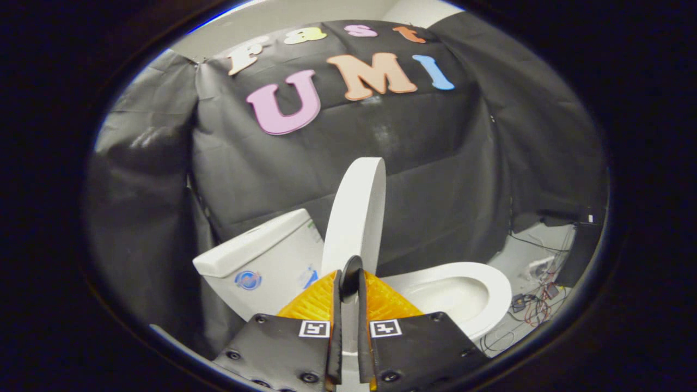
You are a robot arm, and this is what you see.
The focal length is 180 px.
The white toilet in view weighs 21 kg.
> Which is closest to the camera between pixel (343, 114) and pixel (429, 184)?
Pixel (343, 114)
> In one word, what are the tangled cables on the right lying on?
Floor
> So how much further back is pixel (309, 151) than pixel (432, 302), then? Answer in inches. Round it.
Roughly 10 inches
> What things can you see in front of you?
I can see a toilet with its tank and raised lid, colourful letters, black cloth, some loose cables and a gripper.
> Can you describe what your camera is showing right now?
A fisheye view shows a gripper with orange fingers in front of a white toilet, with black cloth hung behind it and colourful letters at the top.
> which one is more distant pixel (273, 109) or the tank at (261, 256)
Pixel (273, 109)
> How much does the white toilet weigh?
21 kg
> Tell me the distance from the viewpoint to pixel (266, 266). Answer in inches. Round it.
Roughly 11 inches
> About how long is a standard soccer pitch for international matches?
It is usually about 100 to 110 metres long.
